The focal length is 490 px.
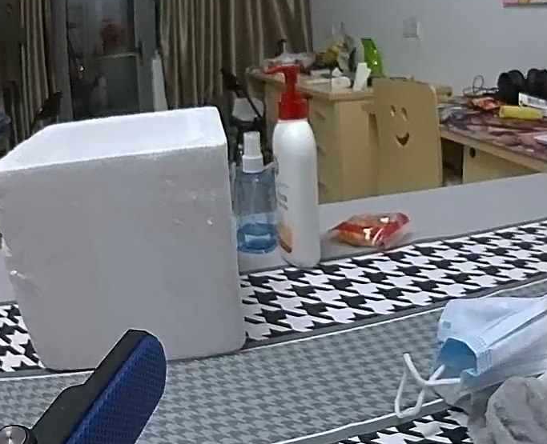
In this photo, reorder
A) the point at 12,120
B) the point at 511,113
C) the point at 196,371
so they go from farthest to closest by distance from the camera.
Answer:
1. the point at 12,120
2. the point at 511,113
3. the point at 196,371

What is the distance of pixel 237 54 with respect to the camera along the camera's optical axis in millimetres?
3756

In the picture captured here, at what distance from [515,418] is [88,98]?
4.060 m

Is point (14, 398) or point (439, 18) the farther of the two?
point (439, 18)

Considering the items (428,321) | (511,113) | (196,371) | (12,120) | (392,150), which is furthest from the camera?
(12,120)

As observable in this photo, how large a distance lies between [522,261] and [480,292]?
0.279ft

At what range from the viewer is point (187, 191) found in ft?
1.045

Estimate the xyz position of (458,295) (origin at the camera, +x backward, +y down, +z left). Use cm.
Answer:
(-41.7, 6.8, -16.3)

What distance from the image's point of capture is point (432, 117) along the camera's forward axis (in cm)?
117.8

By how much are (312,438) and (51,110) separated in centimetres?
285.2

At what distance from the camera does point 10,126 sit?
3.434m

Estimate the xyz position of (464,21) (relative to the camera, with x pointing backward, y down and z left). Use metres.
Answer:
(-1.848, -0.852, -0.784)

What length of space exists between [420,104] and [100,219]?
106.7 centimetres

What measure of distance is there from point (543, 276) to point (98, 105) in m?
3.921

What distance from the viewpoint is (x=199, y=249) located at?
33.4 cm

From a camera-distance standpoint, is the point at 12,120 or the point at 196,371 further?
the point at 12,120

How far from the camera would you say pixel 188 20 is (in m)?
3.586

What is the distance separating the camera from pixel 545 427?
225 mm

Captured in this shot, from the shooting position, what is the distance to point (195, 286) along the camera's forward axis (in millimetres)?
344

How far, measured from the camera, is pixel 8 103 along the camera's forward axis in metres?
3.388

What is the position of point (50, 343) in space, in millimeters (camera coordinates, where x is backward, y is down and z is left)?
(-343, 93, 173)

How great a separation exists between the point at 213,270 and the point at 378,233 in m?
0.234

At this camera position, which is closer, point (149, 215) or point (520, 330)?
point (520, 330)
